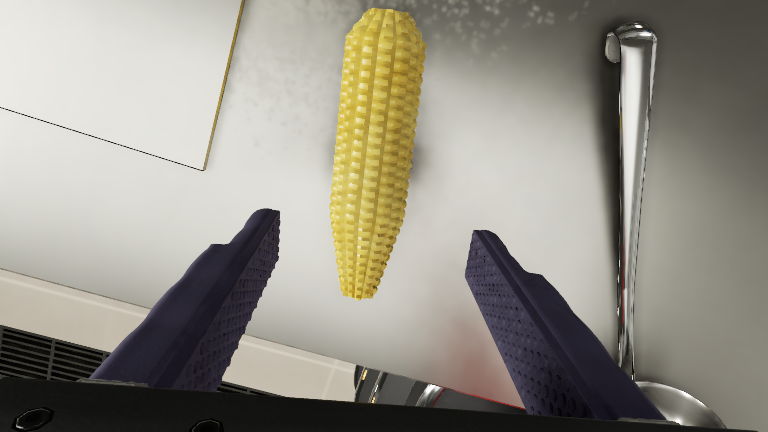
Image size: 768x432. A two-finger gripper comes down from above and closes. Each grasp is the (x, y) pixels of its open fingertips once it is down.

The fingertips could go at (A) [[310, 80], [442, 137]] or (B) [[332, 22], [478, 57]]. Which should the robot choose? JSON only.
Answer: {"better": "A", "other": "off_balance"}

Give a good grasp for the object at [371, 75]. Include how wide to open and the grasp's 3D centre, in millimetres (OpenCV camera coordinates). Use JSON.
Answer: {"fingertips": [[316, 156], [426, 168]], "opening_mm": 68, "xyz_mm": [-7, -33, 280]}

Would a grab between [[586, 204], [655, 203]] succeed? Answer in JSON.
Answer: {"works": true}

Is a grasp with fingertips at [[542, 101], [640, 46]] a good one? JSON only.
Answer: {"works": false, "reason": "off_balance"}

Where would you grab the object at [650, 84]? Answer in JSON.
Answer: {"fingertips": [[597, 228], [648, 218]]}

